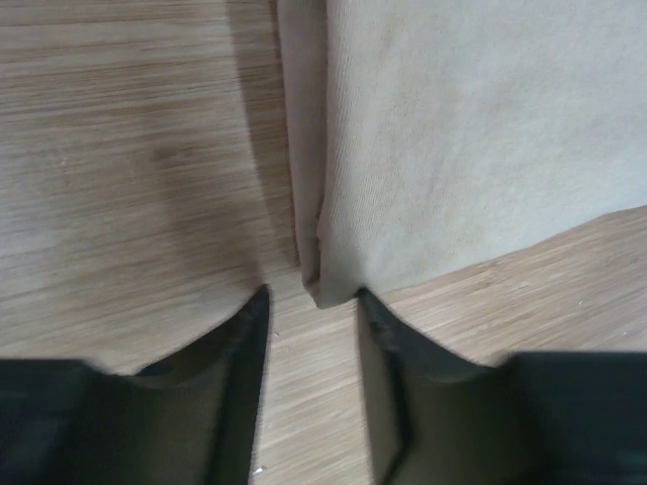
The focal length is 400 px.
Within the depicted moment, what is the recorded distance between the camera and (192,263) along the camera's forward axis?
135 millimetres

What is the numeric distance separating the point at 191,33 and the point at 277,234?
6.8cm

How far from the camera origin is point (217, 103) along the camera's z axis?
11.5 centimetres

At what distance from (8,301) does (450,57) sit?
15.9cm

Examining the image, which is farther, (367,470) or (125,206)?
(367,470)

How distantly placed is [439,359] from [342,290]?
8.3 cm

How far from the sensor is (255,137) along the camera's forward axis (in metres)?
0.124

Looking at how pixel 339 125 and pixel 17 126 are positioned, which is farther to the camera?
pixel 339 125

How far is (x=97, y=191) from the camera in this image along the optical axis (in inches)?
4.42

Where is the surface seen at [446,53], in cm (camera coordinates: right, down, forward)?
(4.1, -6.4, 13.2)

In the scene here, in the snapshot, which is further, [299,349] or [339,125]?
[299,349]

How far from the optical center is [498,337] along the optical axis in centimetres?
24.4

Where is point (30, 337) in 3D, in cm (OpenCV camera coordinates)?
(-9.3, 2.9, 12.4)

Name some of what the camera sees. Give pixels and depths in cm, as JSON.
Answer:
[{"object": "tan t-shirt", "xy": [465, 141], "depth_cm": 15.3}]

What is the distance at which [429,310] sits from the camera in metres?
0.202

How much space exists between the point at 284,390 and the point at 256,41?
5.71 inches

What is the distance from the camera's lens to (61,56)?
0.312 feet

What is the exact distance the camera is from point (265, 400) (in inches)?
7.19
